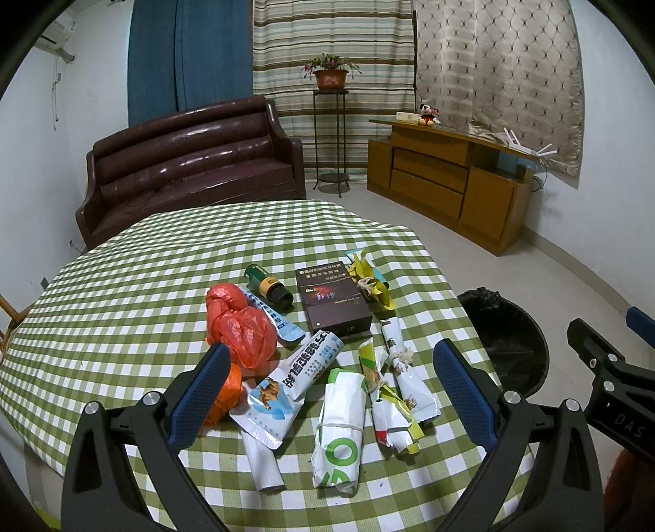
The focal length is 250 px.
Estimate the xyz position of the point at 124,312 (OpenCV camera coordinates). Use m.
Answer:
(-0.275, 0.049, 0.249)

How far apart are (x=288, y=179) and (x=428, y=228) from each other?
113.4cm

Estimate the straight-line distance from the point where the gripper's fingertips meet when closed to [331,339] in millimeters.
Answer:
54

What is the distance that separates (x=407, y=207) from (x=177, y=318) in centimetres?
192.1

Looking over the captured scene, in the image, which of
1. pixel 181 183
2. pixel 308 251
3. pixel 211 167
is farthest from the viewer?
pixel 211 167

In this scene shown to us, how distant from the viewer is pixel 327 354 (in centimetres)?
17.8

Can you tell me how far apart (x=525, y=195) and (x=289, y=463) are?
1797 millimetres

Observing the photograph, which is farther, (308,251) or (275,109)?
(275,109)

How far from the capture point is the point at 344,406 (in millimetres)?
146

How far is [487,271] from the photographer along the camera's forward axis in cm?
124.7

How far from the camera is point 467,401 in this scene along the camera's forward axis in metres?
0.07

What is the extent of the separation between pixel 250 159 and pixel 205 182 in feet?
1.77

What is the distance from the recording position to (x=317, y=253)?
1.093ft

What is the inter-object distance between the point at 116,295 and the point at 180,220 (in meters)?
0.28

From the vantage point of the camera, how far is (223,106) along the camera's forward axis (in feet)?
5.74

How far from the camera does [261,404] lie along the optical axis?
0.16 metres

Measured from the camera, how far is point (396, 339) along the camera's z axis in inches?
8.17

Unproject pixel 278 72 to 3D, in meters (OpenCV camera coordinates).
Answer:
(-0.513, -1.972, 1.810)

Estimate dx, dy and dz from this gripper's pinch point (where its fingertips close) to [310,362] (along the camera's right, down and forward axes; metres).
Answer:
(-0.015, 0.028, 0.045)

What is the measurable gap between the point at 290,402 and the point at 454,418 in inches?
4.95

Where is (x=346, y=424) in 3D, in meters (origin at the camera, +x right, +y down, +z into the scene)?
(0.009, 0.092, 0.135)

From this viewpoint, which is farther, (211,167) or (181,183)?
(211,167)

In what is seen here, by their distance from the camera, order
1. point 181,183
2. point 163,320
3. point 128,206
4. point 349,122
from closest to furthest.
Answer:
point 163,320 < point 128,206 < point 181,183 < point 349,122

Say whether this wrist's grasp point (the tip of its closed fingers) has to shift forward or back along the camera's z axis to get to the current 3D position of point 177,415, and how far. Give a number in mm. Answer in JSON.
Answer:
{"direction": "back", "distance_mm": 72}

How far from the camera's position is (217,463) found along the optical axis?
0.422 feet

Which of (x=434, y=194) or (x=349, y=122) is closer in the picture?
(x=434, y=194)

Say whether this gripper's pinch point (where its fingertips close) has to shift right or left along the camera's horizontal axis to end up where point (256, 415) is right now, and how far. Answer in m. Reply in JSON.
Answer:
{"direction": "left", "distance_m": 0.053}
